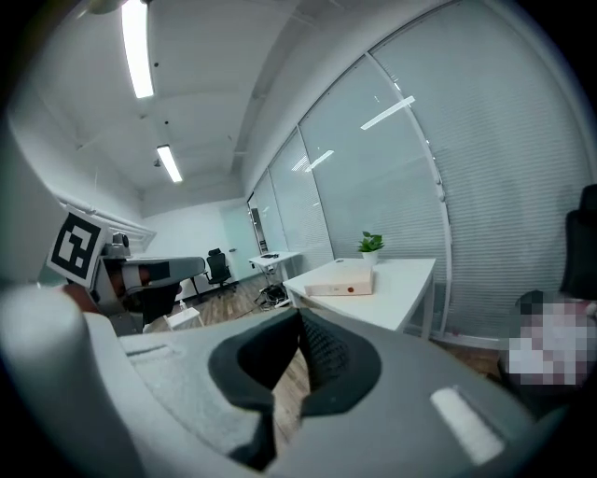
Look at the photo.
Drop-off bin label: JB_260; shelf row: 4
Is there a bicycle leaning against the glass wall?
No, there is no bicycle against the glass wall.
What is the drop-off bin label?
JB_260
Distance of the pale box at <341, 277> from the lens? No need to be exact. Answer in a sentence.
I'd say 67cm.
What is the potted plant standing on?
The potted plant is standing on a white table.
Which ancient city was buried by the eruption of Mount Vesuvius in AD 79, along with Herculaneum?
Pompeii
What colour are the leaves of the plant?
The leaves are green.
